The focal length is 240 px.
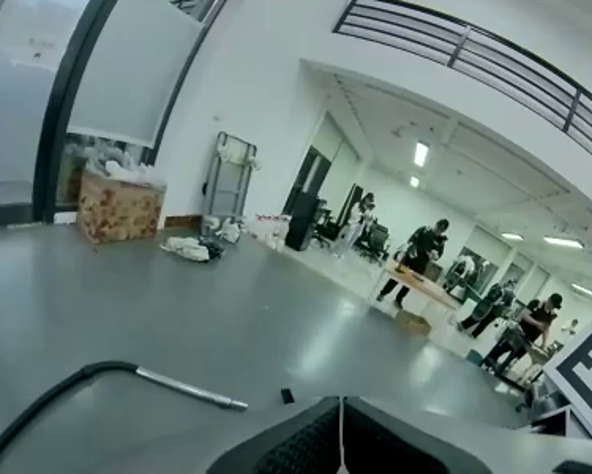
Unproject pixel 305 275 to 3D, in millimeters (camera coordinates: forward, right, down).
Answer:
(2657, 101, 429)

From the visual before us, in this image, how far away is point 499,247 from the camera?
15.403 ft

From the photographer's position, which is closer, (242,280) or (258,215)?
(242,280)

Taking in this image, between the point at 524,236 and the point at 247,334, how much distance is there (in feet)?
20.69

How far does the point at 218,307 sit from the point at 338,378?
880mm

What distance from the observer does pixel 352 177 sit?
631.2 cm

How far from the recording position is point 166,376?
87.8 centimetres

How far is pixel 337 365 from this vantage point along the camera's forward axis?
1.33 metres

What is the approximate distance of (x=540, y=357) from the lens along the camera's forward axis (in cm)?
161.5

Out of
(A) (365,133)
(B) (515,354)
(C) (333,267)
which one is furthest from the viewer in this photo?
(A) (365,133)

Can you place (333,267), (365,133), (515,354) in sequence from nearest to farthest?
(515,354) < (333,267) < (365,133)

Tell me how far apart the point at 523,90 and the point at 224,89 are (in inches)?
122.68

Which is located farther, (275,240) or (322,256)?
(322,256)

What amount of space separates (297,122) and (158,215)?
2300mm

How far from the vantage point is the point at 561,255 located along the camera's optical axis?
3.56m

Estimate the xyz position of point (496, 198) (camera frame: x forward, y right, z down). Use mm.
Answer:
(3820, 3902, -944)

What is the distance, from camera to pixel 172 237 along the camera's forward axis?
204.8 centimetres

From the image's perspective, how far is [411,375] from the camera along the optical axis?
144.3cm

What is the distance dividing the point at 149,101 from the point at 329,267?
3416 mm

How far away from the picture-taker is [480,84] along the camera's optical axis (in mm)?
1881

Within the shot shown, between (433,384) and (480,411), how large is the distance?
18.36 inches

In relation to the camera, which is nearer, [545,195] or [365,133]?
[545,195]

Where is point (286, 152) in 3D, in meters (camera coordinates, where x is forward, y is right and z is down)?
(3.550, -0.155, -1.242)
